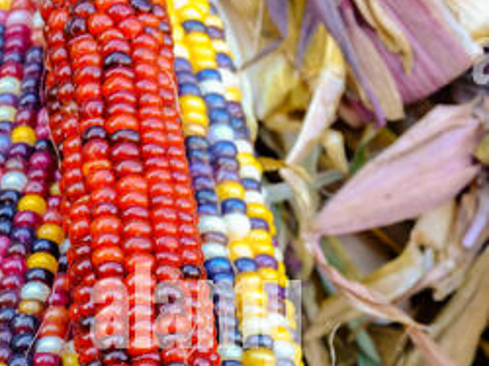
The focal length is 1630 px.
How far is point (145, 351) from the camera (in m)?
0.374
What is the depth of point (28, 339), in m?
0.406
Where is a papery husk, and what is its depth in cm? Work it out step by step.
Location: (407, 175)
Endpoints: (317, 233), (480, 124)
Span in the image = sqrt((480 - 317)^2 + (233 - 124)^2) = 196 px
True span: about 5.9 cm
Distance from the camera = focal length * true span / span in the image = 1630 * 5.9 / 196 = 49.1 cm
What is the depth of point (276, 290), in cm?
41.9
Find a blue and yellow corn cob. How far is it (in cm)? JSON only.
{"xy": [259, 359], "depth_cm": 40.7}
